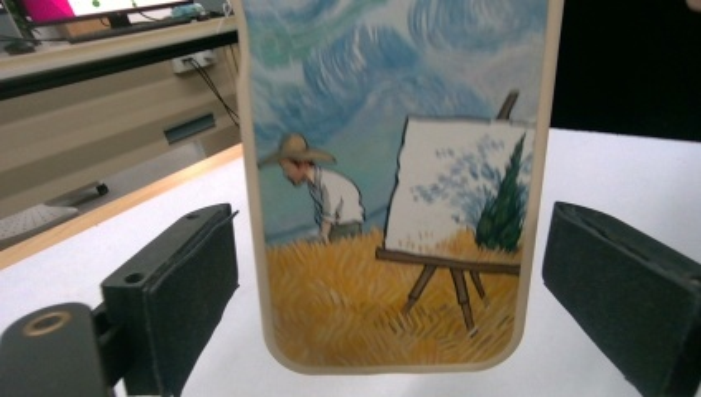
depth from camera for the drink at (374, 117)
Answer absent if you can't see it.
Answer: absent
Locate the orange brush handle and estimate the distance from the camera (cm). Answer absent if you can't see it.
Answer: absent
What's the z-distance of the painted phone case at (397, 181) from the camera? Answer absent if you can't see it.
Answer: roughly 8.0 centimetres
